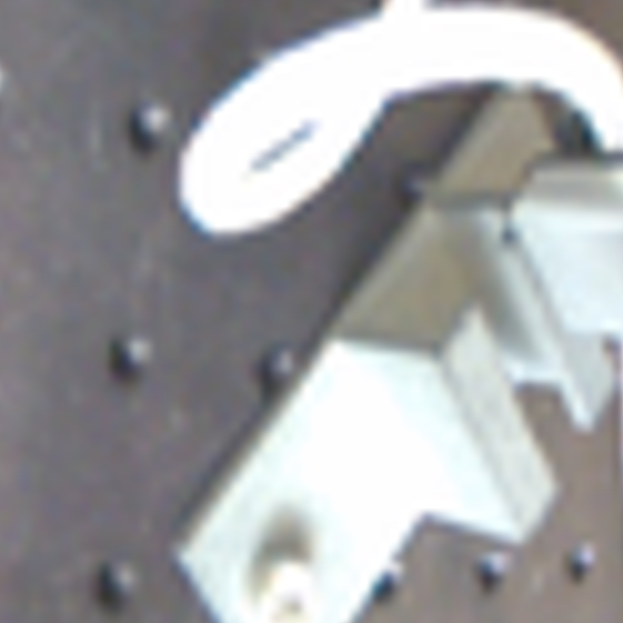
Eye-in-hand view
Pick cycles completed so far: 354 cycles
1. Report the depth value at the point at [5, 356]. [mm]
~143 millimetres
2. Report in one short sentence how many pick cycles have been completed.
354 cycles have been completed so far.
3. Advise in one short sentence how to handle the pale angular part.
Grip it by its flat sides and avoid snagging the white curved piece above it.
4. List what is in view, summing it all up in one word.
Parts
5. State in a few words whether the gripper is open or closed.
Can't tell from this view
